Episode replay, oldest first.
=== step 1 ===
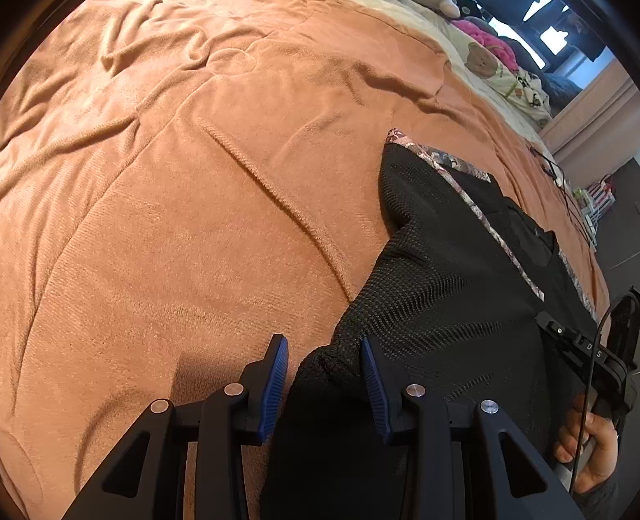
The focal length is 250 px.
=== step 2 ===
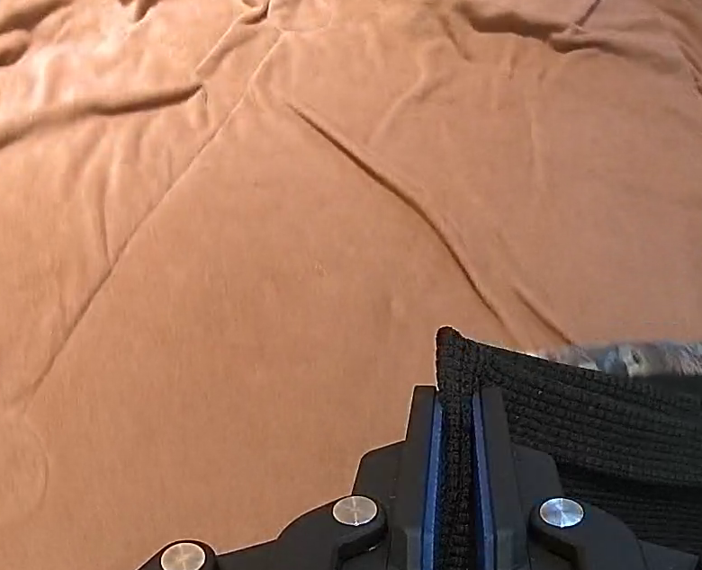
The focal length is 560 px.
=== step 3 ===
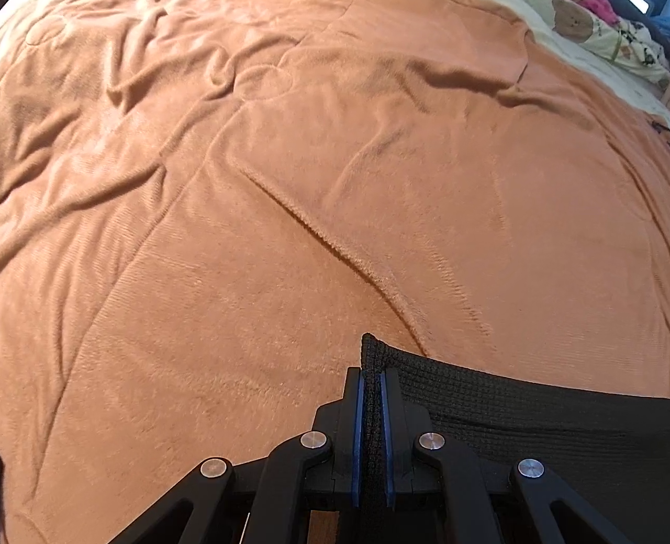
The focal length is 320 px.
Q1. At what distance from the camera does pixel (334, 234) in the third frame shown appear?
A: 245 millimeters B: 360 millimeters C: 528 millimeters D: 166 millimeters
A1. D: 166 millimeters

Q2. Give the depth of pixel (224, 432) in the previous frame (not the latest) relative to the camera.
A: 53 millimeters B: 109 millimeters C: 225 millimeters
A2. C: 225 millimeters

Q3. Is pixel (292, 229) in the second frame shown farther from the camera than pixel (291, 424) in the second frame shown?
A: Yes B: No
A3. A: Yes

